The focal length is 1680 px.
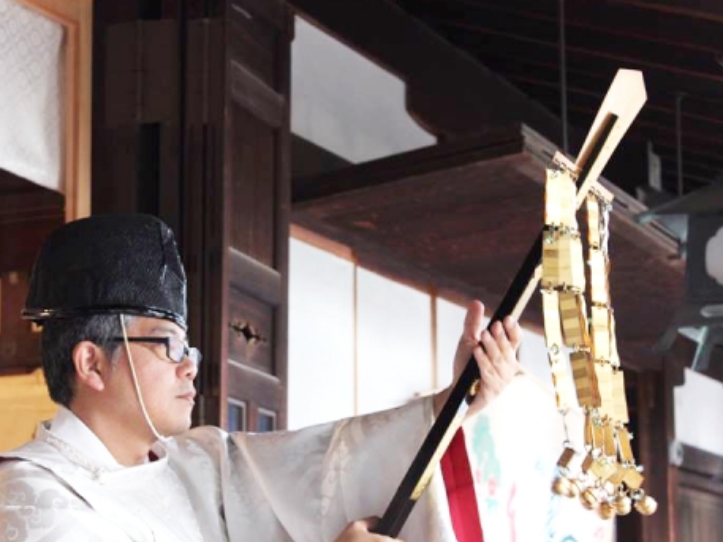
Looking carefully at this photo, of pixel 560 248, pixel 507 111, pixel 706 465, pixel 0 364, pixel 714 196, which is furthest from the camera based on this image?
pixel 706 465

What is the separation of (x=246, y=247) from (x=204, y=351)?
0.46 metres

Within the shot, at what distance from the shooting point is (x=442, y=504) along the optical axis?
351 cm

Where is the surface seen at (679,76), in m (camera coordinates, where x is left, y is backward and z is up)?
(-1.35, -7.15, 0.82)

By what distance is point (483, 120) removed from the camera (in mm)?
7606

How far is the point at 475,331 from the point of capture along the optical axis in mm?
3214

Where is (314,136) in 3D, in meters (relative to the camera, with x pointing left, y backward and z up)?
(0.19, -6.62, 0.53)

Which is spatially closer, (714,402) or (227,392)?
(227,392)

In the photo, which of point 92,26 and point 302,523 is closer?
point 302,523

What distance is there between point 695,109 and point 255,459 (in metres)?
4.47

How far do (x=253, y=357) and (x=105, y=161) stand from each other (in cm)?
79

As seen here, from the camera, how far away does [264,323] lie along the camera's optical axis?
215 inches

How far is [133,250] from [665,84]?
4.27 meters

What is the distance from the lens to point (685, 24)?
252 inches

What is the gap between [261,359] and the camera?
543 cm

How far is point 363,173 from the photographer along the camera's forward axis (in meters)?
6.12

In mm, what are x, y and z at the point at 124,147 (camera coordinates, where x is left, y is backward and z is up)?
(737, -5185, 383)

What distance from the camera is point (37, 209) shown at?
5059mm

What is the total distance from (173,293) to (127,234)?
16 cm

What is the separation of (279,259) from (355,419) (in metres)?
1.89

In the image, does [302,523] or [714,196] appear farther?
[714,196]

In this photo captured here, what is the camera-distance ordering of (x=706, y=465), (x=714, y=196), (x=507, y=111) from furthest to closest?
(x=706, y=465), (x=507, y=111), (x=714, y=196)

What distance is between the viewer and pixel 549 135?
8.25m
